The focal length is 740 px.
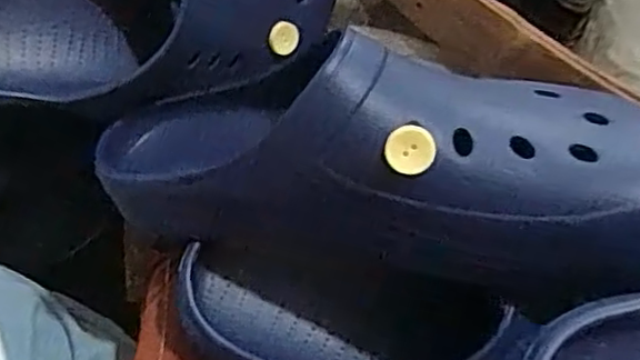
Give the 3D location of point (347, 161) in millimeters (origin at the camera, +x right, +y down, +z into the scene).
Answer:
(12, -8, 331)

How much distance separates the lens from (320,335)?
0.42 metres

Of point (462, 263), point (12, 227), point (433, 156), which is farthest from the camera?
point (12, 227)

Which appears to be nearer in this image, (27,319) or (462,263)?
(462,263)

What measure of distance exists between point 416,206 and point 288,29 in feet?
0.59

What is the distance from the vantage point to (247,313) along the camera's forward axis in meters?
0.42

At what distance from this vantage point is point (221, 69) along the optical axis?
0.44m

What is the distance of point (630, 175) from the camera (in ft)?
1.05

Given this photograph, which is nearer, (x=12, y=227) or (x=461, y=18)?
(x=461, y=18)

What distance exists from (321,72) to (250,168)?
0.197 feet

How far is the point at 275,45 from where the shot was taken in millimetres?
458

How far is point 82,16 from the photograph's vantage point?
42.9 centimetres

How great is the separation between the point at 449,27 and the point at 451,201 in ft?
0.51

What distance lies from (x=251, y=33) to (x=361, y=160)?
0.521ft

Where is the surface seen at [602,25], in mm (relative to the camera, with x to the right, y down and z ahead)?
(177, -99, 493)

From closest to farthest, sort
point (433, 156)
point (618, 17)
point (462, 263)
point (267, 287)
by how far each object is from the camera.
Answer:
point (433, 156) → point (462, 263) → point (267, 287) → point (618, 17)

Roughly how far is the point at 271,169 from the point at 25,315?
27.9 centimetres

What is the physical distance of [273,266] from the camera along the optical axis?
41.2 centimetres

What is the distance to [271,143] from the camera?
1.137 ft

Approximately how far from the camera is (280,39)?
459 millimetres

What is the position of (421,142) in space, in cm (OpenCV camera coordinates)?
(4.2, -1.6, 31.6)

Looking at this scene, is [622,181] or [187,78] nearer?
[622,181]

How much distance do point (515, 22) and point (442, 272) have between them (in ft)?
0.48
